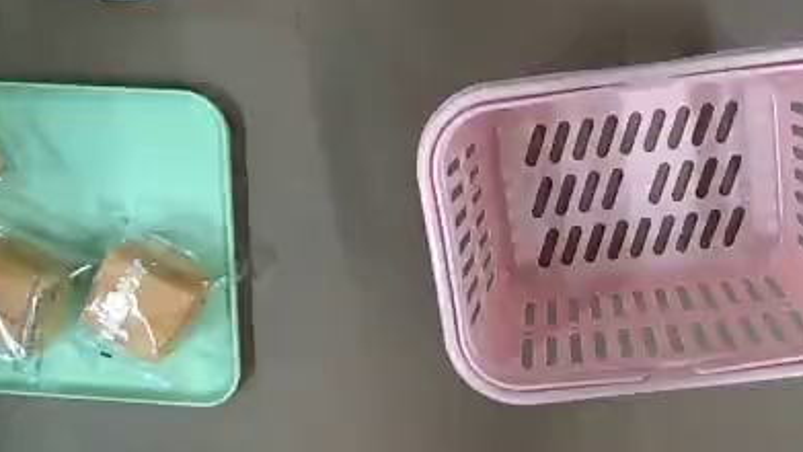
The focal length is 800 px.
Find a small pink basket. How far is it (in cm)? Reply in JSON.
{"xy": [676, 224], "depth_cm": 62.5}
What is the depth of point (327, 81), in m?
0.611
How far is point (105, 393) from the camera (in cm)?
67.9
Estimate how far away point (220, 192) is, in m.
0.633
